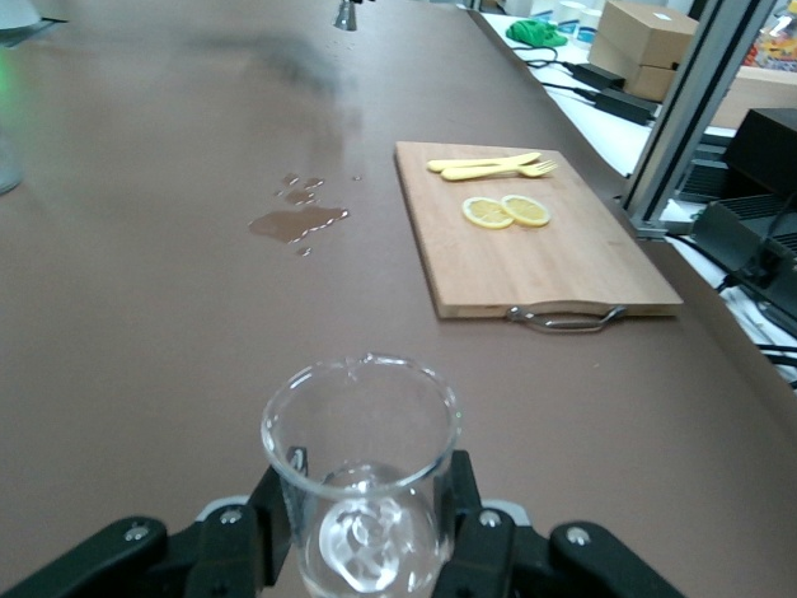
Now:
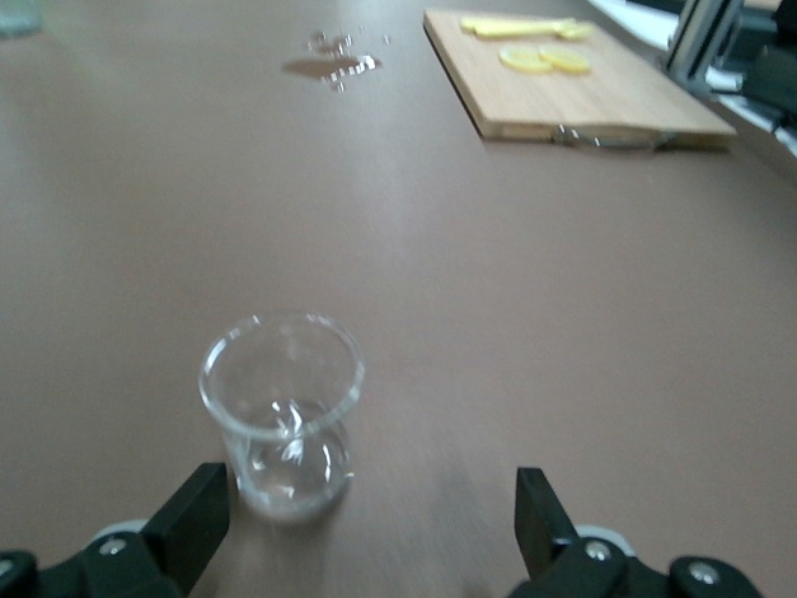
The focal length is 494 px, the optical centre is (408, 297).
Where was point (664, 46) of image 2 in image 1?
[625, 176]
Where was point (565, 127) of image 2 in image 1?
[517, 308]
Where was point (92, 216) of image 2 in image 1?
[50, 454]
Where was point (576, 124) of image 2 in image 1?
[529, 303]
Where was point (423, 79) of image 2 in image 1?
[388, 235]
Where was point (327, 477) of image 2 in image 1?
out of view
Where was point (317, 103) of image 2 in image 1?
[282, 276]
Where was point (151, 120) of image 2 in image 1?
[119, 310]
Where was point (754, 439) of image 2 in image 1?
out of view
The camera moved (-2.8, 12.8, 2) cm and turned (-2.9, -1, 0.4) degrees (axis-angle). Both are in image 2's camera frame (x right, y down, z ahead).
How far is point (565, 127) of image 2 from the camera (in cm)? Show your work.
Match in image 1: (517, 308)
Lens distortion: small
Corrected for the turn = (517, 308) rotated by (2.9, 1, -0.4) degrees = (526, 282)
Shift in y = 282 - 127 = 155 px
Pixels from centre = 282 - 297 = -15 px
Depth = (focal length * move down - pixels from centre * move ahead) / shift = (494 * 12.8 - (-15) * 2) / 155 = (6323.2 - (-30)) / 155 = 6353.2 / 155 = 41.0 cm
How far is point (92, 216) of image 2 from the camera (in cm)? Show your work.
Match in image 1: (50, 454)
Lens distortion: small
Corrected for the turn = (50, 454) rotated by (2.9, 1, -0.4) degrees = (69, 428)
Shift in y = 428 - 216 = 212 px
Pixels from centre = 428 - 297 = 131 px
Depth = (focal length * move down - pixels from centre * move ahead) / shift = (494 * 12.8 - 131 * 2) / 212 = (6323.2 - 262) / 212 = 6061.2 / 212 = 28.6 cm
